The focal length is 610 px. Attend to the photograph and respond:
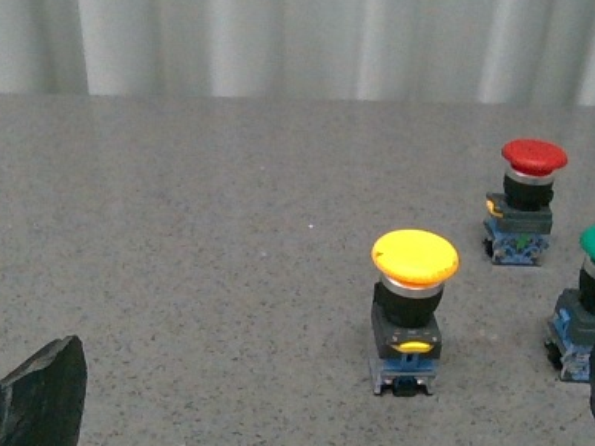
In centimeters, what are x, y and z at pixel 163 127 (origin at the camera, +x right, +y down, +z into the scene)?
(-13.6, -9.6, 61.6)

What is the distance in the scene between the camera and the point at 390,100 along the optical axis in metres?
0.704

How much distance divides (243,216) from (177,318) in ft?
0.413

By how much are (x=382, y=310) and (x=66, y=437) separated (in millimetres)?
217

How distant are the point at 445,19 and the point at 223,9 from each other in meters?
0.242

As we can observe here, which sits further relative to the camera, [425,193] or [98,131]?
[98,131]

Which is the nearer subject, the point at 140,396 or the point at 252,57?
the point at 140,396

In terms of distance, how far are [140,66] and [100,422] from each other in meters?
0.503

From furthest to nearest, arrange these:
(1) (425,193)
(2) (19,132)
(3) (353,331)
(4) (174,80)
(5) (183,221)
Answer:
(4) (174,80) → (2) (19,132) → (1) (425,193) → (5) (183,221) → (3) (353,331)

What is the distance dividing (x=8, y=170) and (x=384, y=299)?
1.232ft

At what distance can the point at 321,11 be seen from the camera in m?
0.666

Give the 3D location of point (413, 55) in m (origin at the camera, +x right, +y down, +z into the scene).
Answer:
(0.128, -0.186, 0.688)

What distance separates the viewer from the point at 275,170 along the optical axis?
52.6cm

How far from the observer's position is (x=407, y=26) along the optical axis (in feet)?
2.195

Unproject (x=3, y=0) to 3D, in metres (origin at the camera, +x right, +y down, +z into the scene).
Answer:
(-0.321, -0.243, 0.650)

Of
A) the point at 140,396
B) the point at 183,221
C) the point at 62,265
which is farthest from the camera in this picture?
the point at 183,221

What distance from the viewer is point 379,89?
0.691 metres

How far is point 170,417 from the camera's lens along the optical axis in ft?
0.927

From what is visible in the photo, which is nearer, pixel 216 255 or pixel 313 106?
pixel 216 255

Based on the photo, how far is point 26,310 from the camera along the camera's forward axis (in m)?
0.349

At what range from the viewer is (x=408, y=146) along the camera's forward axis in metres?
0.584

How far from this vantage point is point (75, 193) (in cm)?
48.0
